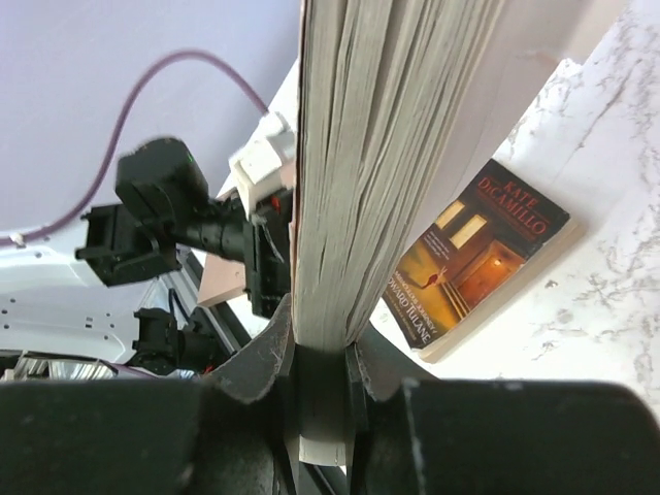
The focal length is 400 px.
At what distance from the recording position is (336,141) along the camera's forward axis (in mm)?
76

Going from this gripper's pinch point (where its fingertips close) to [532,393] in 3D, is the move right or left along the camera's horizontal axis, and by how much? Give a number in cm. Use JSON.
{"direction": "right", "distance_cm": 1.9}

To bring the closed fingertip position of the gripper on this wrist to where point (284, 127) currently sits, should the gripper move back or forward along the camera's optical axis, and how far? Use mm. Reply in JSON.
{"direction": "forward", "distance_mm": 196}

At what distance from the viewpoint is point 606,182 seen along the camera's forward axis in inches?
14.67

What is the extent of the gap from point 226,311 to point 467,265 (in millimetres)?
442

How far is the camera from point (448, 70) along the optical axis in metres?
0.070

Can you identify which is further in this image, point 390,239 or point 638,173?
point 638,173

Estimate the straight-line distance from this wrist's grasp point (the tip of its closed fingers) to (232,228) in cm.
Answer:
24.3

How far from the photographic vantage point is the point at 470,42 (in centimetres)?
6.8

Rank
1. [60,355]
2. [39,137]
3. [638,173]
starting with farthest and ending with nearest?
[39,137] → [60,355] → [638,173]

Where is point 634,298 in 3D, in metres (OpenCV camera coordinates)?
(0.256, 0.042, 0.332)

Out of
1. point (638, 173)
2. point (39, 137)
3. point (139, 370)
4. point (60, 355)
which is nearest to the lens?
point (638, 173)

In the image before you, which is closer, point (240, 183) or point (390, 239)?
point (390, 239)

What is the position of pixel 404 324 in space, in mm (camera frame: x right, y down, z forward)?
(84, 83, 439)

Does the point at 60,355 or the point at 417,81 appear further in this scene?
the point at 60,355

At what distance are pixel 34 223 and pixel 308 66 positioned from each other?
0.844 meters

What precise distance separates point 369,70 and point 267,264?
11.30 inches

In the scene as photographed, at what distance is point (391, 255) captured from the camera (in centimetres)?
8.9

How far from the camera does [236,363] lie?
0.282 feet

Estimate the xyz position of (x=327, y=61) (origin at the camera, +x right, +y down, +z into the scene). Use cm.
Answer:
(0.0, -3.3, 7.0)

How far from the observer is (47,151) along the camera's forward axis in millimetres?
687

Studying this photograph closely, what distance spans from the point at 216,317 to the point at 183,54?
48.5 cm

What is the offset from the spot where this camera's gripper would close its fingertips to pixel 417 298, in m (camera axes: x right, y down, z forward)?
(0.100, 0.034, 0.293)

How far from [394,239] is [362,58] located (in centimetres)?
3.7

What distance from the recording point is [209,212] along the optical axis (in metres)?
0.383

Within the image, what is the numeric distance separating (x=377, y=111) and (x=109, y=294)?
0.607m

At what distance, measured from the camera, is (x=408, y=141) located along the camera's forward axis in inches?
2.97
